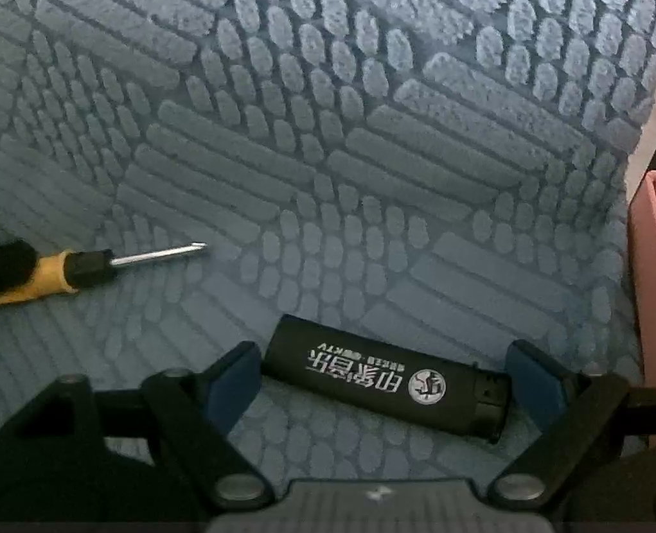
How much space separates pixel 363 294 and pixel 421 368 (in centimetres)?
5.0

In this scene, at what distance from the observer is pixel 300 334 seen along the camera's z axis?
0.430 feet

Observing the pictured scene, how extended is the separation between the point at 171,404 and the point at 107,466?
0.074ft

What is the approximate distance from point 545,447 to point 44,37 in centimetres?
17.7

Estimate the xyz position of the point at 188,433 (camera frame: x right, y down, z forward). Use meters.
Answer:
(-0.024, 0.028, 0.073)

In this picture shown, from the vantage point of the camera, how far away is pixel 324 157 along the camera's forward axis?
0.516ft

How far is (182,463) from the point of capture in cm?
6.6

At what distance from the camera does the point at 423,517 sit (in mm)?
52

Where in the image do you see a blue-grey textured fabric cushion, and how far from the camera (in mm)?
[374, 51], 121 mm

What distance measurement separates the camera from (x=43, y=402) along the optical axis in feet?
0.254

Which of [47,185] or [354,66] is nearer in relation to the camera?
[354,66]

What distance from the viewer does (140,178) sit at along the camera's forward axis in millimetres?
175

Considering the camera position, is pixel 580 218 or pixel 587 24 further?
pixel 580 218

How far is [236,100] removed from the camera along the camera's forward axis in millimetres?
142

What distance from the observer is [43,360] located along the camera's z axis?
0.171 metres

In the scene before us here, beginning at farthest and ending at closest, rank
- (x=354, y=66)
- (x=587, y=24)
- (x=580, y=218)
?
(x=580, y=218) > (x=354, y=66) > (x=587, y=24)

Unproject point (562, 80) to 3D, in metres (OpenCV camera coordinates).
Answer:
(0.066, -0.053, 0.116)

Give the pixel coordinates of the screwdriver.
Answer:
(66, 273)

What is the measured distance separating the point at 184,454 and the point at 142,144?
0.419 feet
